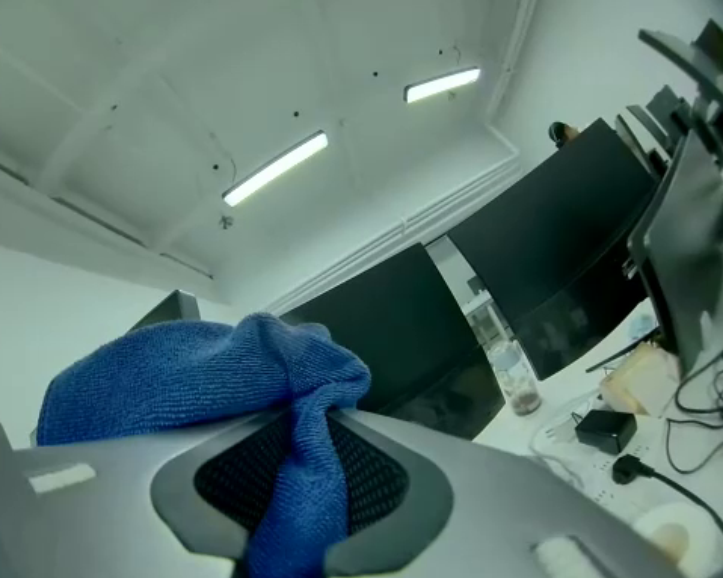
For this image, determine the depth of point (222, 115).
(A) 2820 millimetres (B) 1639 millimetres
B
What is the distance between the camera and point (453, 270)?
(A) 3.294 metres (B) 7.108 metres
A
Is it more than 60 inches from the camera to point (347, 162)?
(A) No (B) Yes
B
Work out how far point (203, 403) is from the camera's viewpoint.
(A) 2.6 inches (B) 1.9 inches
A
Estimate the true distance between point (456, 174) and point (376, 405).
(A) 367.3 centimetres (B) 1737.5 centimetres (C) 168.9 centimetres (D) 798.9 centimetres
A
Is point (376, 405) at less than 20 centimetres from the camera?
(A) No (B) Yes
A
